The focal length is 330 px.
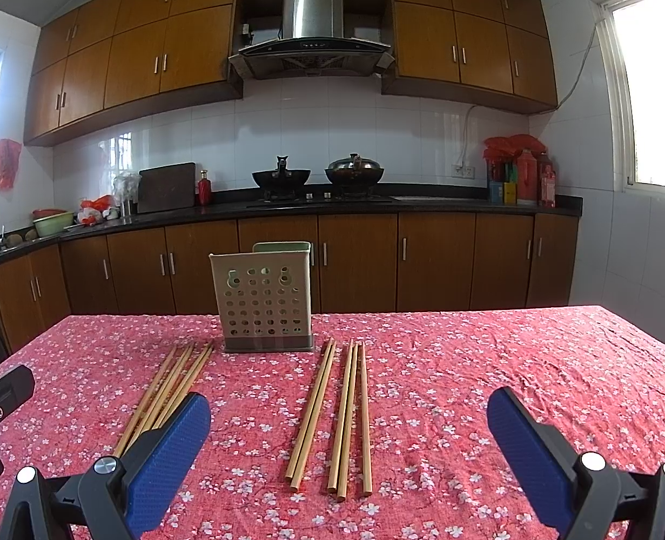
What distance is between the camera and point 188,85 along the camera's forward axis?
5.022ft

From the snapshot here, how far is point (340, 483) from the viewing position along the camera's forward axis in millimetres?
227

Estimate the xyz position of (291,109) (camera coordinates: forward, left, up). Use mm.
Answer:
(1961, 267, 1034)

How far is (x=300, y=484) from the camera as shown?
0.756 feet

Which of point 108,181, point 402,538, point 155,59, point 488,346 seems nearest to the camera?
point 402,538

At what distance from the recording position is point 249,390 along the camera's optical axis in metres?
0.369

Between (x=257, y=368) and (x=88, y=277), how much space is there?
1.713m

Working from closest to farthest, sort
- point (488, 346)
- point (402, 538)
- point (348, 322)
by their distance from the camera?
point (402, 538)
point (488, 346)
point (348, 322)

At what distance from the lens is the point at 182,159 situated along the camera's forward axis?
1.983 meters

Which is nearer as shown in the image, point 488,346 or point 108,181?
point 488,346

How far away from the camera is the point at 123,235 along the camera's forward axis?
4.926 feet

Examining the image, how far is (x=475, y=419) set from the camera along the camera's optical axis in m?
0.298

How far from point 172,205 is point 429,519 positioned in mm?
2182

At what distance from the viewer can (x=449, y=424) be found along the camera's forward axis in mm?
296

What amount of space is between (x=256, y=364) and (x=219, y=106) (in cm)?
202.7

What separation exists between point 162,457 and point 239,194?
6.952 ft

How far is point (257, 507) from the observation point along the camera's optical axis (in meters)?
0.204

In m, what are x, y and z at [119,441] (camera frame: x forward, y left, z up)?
(0.260, 0.225, -0.170)

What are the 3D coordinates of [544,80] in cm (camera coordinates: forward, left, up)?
(160.8, -136.2, 129.7)

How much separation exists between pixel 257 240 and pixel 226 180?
724 mm

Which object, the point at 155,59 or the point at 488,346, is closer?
the point at 488,346

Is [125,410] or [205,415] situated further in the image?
[125,410]

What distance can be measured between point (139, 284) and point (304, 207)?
966 mm
